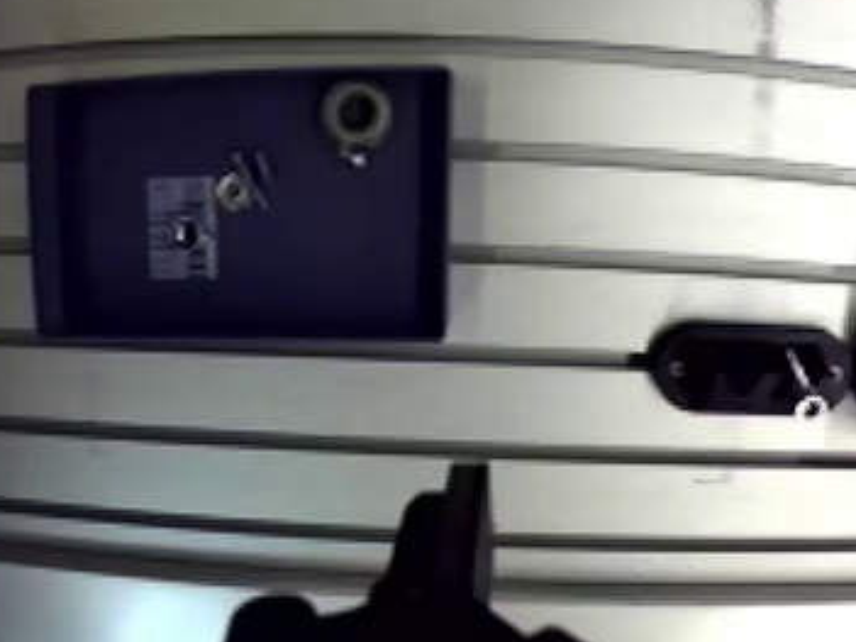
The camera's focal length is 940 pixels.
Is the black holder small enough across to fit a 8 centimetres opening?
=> Yes.
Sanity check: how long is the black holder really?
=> 10.7 centimetres.
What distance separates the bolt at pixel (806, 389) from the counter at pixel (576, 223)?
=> 13.9 centimetres.
